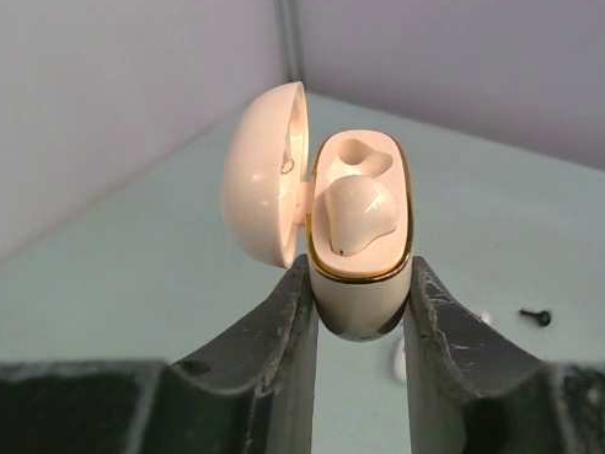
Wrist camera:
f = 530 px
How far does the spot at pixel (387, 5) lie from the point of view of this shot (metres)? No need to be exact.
0.79 m
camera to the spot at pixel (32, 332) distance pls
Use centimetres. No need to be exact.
58 cm
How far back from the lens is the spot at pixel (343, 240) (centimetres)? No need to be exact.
10 cm
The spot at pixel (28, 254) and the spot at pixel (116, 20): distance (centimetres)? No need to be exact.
30 cm
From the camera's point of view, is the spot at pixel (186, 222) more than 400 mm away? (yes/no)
Yes
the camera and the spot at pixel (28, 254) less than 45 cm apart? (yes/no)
No
